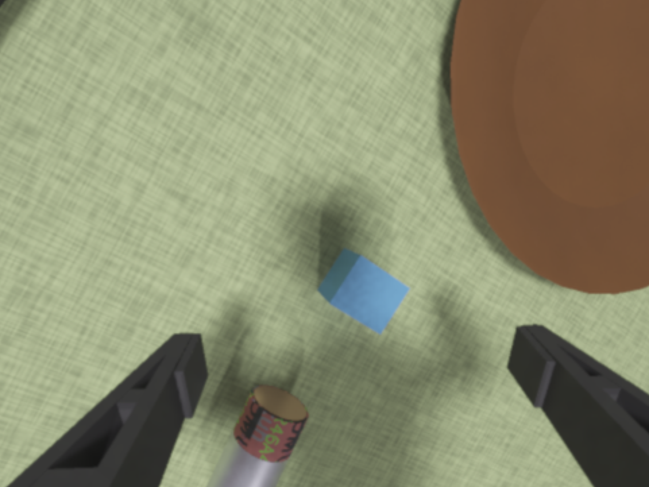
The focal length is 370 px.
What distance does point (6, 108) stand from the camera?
128mm

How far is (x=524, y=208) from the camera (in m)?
0.170

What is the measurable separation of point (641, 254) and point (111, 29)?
0.842ft

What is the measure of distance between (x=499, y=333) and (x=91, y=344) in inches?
7.37

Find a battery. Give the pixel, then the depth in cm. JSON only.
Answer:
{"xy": [252, 460], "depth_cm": 13.8}

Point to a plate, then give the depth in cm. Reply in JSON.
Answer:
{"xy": [610, 96], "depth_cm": 18.4}

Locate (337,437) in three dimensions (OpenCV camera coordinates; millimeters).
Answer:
(7, 93, 174)

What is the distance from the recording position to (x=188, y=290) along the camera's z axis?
14.9 centimetres

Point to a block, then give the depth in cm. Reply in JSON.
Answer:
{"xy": [362, 290], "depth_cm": 14.5}

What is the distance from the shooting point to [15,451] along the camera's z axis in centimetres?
14.1

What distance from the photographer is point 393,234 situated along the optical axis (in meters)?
0.168

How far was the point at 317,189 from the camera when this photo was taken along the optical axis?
157 millimetres

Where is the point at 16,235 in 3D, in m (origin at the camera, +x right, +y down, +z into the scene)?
(-0.109, -0.003, 0.133)

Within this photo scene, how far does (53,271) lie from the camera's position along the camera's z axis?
137 mm

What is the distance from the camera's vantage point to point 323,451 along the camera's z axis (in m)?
0.173
